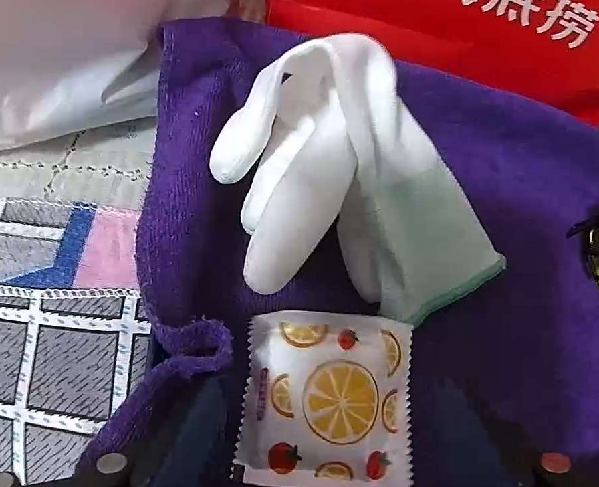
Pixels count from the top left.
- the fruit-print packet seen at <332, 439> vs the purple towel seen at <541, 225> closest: The fruit-print packet.
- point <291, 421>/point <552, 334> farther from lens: Point <552, 334>.
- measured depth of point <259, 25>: 17.9 centimeters.
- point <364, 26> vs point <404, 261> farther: Point <364, 26>.
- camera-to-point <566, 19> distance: 15.2 centimeters.
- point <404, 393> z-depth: 14.2 centimeters.
